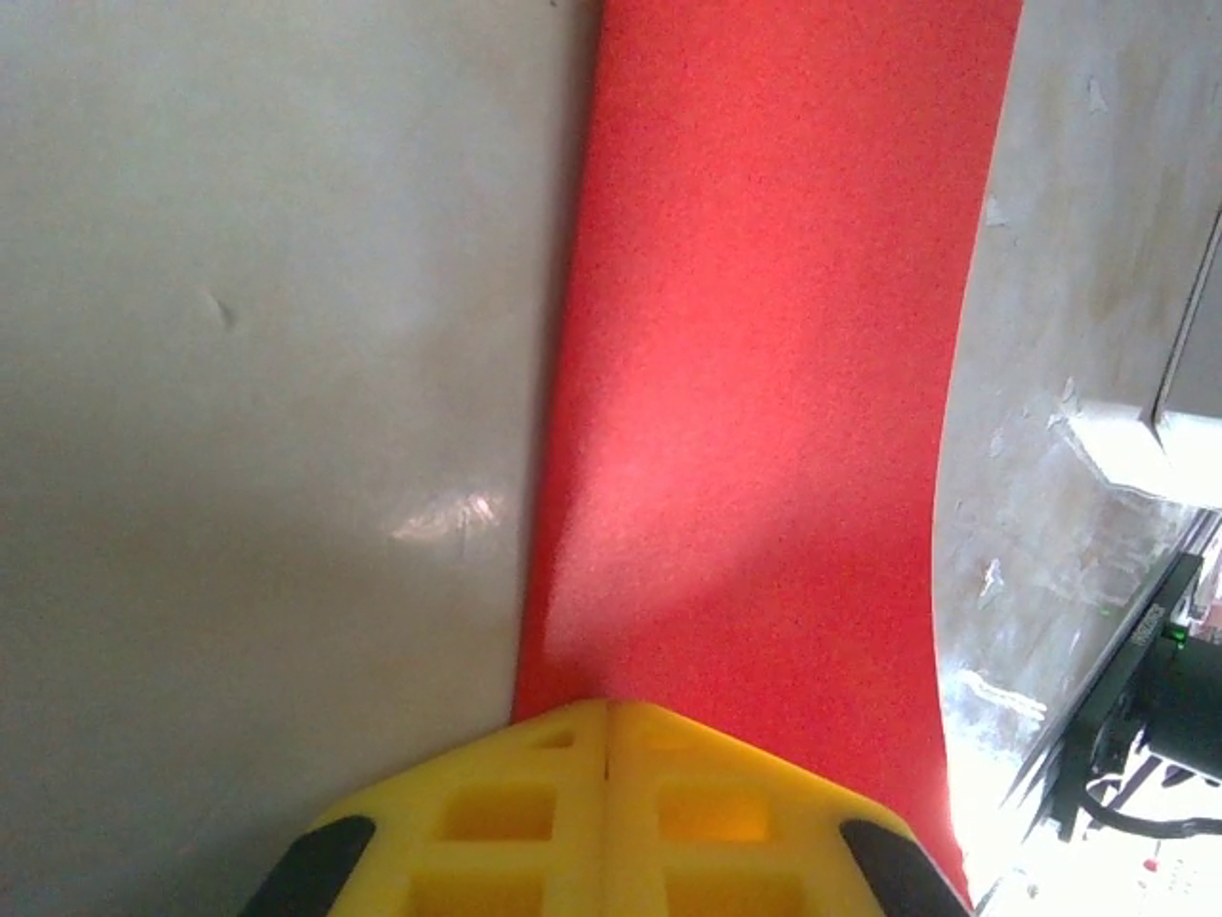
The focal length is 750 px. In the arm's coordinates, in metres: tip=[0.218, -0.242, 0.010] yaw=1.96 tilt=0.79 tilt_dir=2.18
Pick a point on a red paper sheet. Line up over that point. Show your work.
Red paper sheet: pixel (787, 161)
Going straight down, the gripper lands at: (598, 734)
Error right in the image: about 0.030 m
Error up in the image: about 0.069 m
Image right, in the arm's axes = (cos(yaw), sin(yaw)) = (cos(1.96), sin(1.96)) = (-0.379, 0.925)
Image up, in the arm's axes = (-sin(yaw), cos(yaw)) = (-0.925, -0.379)
Move = error right * image right + error up * image up = 0.030 * (-0.379, 0.925) + 0.069 * (-0.925, -0.379) = (-0.075, 0.002) m
Target = tip + move = (0.218, -0.242) + (-0.075, 0.002) = (0.143, -0.240) m
Distance to move = sqrt((-0.075)^2 + 0.002^2) = 0.075 m
Lined up already (within 0.02 m)? 0.075 >= 0.02, so no
